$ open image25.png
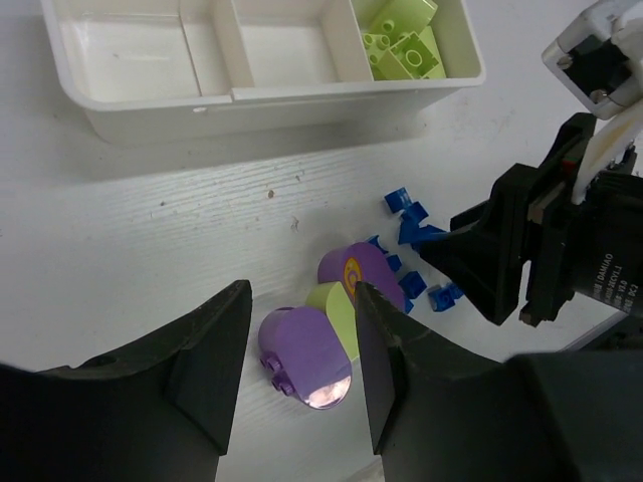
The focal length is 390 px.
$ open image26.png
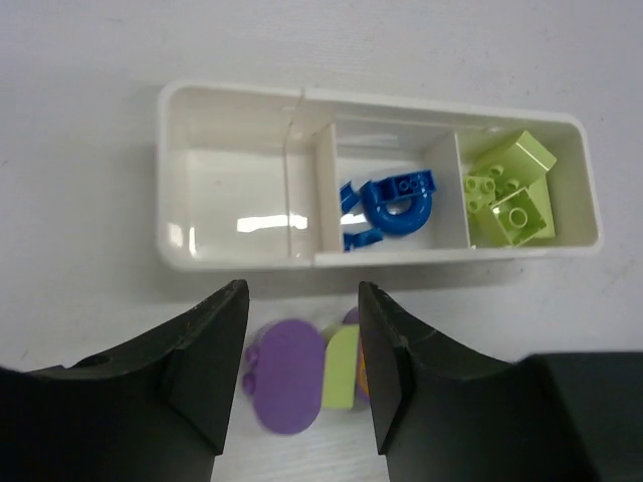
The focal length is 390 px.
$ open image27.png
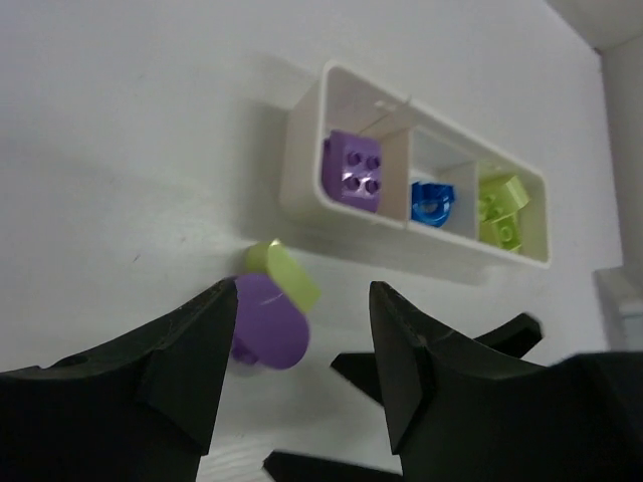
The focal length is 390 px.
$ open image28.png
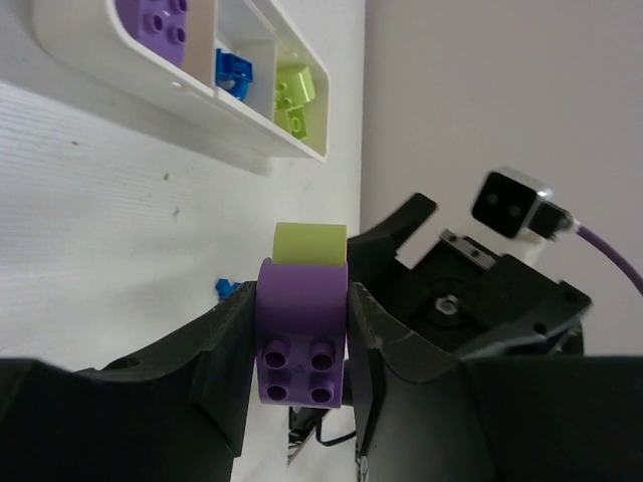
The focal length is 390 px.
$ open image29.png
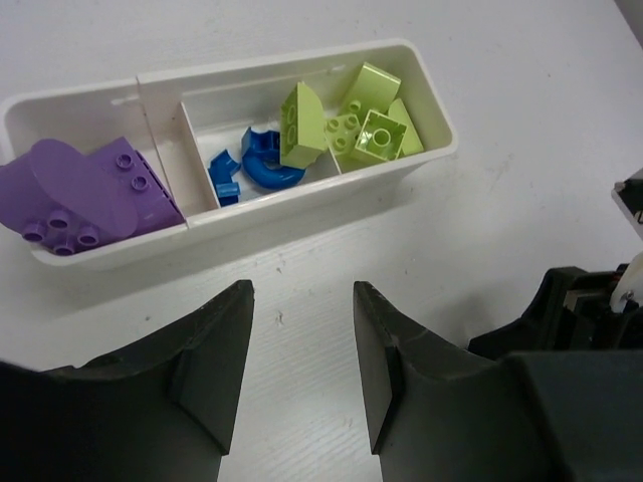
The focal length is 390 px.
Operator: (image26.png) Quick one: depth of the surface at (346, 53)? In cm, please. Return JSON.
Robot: {"value_cm": 29.9}
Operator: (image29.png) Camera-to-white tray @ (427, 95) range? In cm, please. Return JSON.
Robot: {"value_cm": 29.5}
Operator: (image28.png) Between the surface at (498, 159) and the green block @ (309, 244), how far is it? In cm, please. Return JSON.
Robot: {"value_cm": 71.2}
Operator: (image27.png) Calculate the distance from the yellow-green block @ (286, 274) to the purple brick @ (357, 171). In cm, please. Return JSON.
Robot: {"value_cm": 8.5}
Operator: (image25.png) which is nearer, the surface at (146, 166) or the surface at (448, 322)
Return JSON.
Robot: {"value": "surface at (146, 166)"}
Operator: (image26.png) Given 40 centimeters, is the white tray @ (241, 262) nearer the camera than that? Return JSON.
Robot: {"value": true}
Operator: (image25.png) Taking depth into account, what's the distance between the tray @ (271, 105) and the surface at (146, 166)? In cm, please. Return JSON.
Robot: {"value_cm": 8.5}
